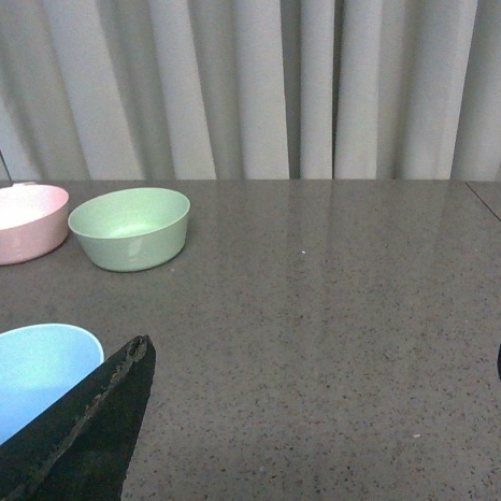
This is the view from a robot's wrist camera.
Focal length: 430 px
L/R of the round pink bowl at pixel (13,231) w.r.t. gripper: Left
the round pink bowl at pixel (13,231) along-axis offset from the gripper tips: 0.280 m
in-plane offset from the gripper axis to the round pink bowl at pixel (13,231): Left by 0.262 m / down by 0.119 m
